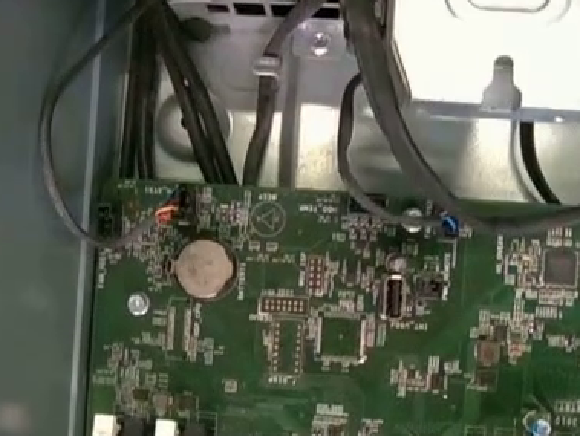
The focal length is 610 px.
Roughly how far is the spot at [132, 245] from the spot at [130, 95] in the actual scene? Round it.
6 cm
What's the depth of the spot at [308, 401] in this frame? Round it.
21 cm
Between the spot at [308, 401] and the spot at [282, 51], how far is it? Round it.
13 cm
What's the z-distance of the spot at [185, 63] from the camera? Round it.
23 cm
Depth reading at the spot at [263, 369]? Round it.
21 cm
